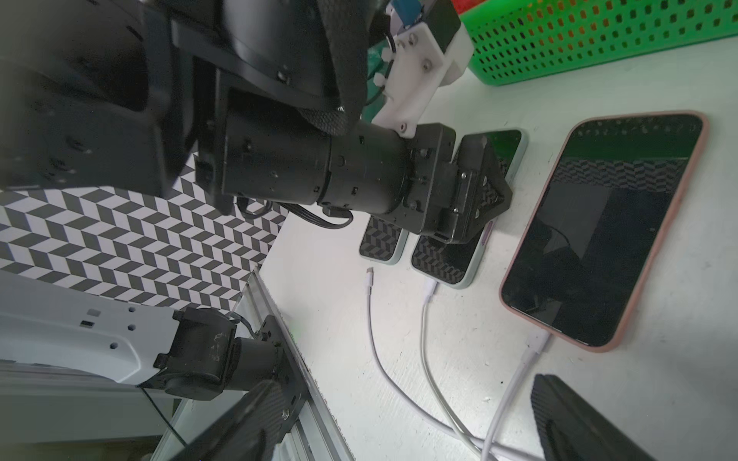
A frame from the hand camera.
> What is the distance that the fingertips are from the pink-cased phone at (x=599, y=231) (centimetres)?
16.6 cm from the fingertips.
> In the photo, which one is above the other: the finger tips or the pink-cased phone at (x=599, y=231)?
The pink-cased phone at (x=599, y=231) appears above the finger tips in the photo.
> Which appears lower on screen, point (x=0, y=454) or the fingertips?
Point (x=0, y=454) is lower in the shot.
